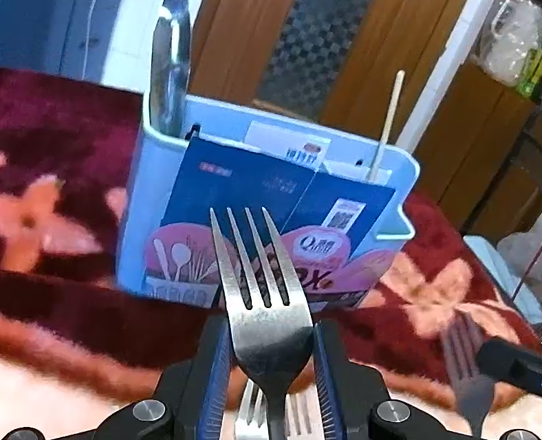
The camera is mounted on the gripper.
Input: What's the depth of the spot at pixel (7, 182) in this frame?
A: 0.027 m
B: 0.058 m
C: 0.274 m
D: 0.127 m
Output: C: 0.274 m
Input: Depth to the fork near (269, 320), please.
A: 0.070 m
B: 0.126 m
C: 0.227 m
D: 0.038 m
Output: B: 0.126 m
Input: How far into the scene is the maroon flowered blanket near (11, 190), counting from the camera?
A: 0.125 m
B: 0.268 m
Output: B: 0.268 m
Input: Please report the distance between the lens and the spoon near (170, 59).
A: 0.215 m
B: 0.143 m
Output: A: 0.215 m
Input: depth from camera for the spot at pixel (161, 161)
A: 0.199 m
B: 0.104 m
Output: A: 0.199 m
Input: What is the Euclidean distance between the maroon flowered blanket near (11, 190) and the spot at pixel (384, 73)?
A: 0.510 m
B: 0.720 m
C: 1.017 m
D: 1.437 m
Output: D: 1.437 m
